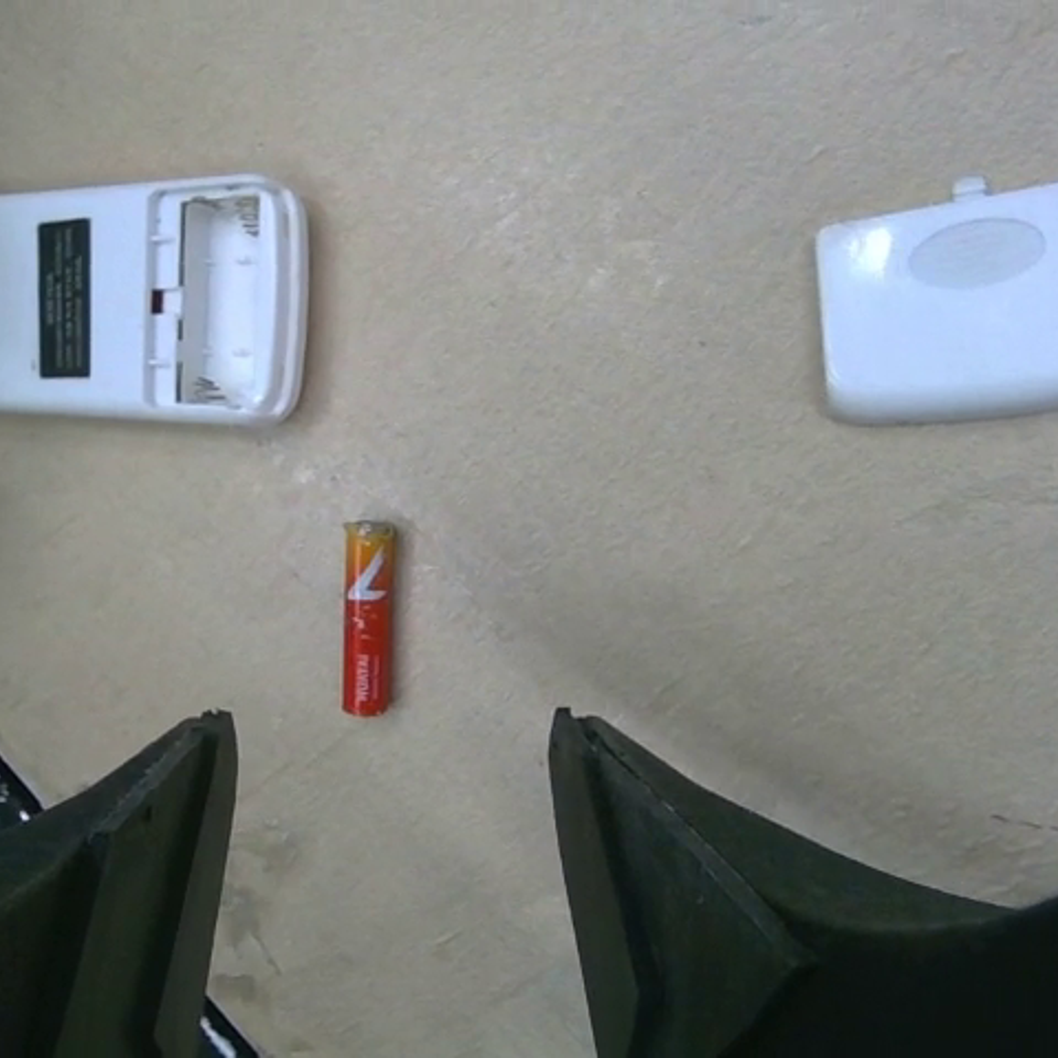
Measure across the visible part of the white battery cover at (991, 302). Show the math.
Physical span ≈ 3.9 cm
Opposite edges: (982, 182), (1001, 415)
Span in pixels = √((1001 − 982)² + (415 − 182)²) = 234 px
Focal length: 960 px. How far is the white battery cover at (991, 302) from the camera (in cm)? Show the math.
Depth = focal length × physical span ÷ span in pixels = 960 × 3.9 ÷ 234 = 16.0 cm
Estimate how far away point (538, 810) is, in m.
0.206
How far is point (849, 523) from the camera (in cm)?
17.3
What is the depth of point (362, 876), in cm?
22.7
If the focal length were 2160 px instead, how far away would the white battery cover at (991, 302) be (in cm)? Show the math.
Depth = focal length × physical span ÷ span in pixels = 2160 × 3.9 ÷ 234 = 36.0 cm
